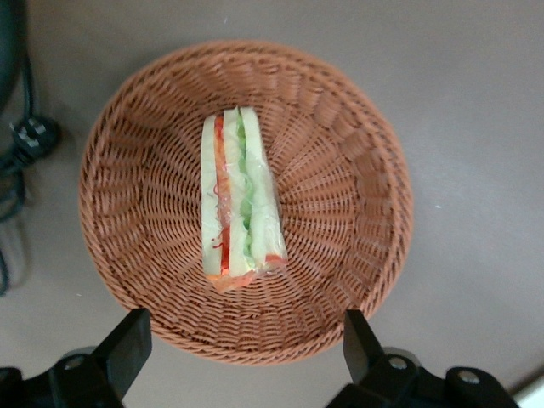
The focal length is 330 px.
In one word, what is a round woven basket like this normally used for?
Holding

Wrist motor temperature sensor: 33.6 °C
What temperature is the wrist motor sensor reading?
33.6 °C

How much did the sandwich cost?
Can't tell from the photo

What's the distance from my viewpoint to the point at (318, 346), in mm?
Measured from the camera, the point at (318, 346) is 311 millimeters away.

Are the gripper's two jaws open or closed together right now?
Open, apart

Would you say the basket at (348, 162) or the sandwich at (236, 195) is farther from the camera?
Comparing the sandwich at (236, 195) and the basket at (348, 162), the more distant object is the basket.

